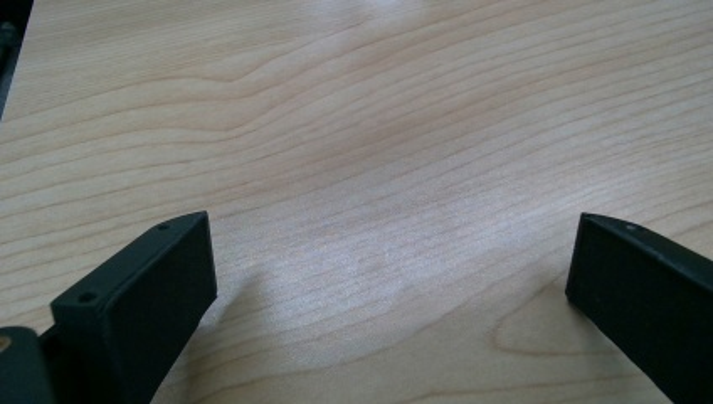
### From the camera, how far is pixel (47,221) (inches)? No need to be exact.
5 inches or so.

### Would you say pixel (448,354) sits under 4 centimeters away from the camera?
No.

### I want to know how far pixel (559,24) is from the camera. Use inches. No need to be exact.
6 inches from the camera.

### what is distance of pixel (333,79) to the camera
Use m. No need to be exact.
I'd say 0.14 meters.

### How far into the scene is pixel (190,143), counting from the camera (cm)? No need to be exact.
About 13 centimeters from the camera.

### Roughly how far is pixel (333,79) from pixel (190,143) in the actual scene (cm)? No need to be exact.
Estimated: 6 centimeters.

